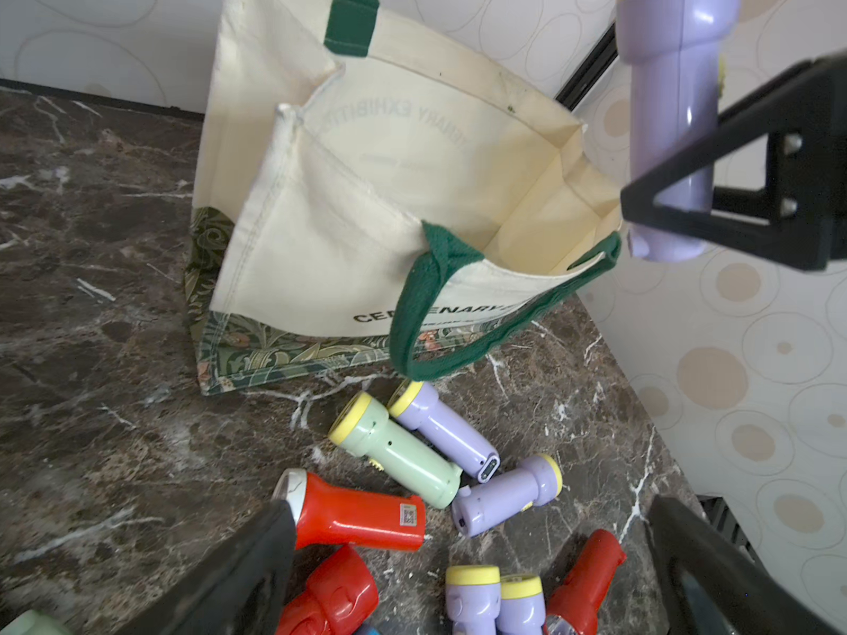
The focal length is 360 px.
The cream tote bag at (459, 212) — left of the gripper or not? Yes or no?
yes
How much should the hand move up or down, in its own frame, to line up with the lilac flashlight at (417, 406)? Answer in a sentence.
Shift 13.0 cm down.
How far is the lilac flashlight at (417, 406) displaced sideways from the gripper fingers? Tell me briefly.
4.9 cm left, approximately.
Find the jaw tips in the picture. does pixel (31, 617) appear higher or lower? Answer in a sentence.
In the picture, pixel (31, 617) appears lower than the jaw tips.
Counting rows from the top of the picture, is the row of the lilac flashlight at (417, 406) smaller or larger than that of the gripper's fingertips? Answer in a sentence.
The row number is smaller for the lilac flashlight at (417, 406).
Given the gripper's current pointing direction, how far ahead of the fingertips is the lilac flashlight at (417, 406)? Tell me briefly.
19.7 cm forward.
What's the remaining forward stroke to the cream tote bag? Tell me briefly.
Something like 38.1 cm.
